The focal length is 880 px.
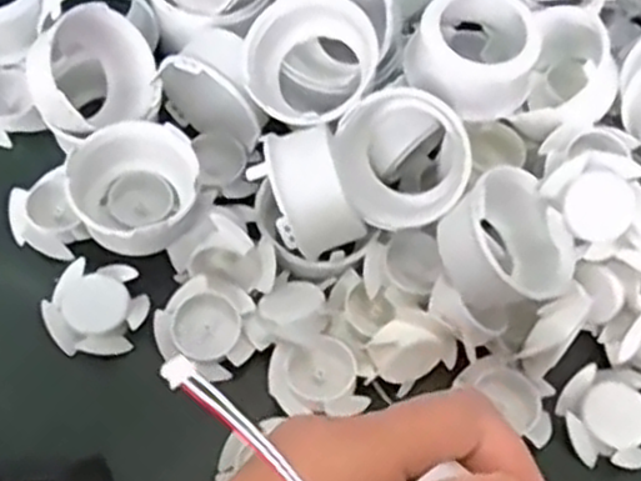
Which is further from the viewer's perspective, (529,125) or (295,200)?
(529,125)

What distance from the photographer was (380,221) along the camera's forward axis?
0.353 m

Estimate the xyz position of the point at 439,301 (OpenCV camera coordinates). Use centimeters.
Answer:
(4.6, 2.4, 34.2)

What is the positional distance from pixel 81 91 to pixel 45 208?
68mm

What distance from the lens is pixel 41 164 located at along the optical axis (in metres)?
0.390

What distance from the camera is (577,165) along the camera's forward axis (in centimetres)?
34.3

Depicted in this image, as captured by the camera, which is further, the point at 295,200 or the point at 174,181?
the point at 174,181

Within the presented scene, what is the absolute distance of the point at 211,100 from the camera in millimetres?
404

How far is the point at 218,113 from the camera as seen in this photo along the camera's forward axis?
1.333ft

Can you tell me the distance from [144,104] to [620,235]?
0.208 metres

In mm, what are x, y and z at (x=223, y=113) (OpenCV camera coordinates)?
(-45, -59, 406)

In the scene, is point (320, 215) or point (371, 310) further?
point (371, 310)

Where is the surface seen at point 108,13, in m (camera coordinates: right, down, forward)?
(-0.092, -0.099, 0.378)

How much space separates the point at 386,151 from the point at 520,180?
0.056 m

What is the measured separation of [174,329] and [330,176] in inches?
3.52

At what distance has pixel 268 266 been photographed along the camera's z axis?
1.173 feet

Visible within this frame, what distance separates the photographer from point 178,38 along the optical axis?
394 mm

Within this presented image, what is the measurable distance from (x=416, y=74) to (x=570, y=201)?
3.16 inches

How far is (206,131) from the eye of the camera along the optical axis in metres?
0.403

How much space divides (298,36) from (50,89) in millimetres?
105

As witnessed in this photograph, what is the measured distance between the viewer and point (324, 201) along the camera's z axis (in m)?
0.335
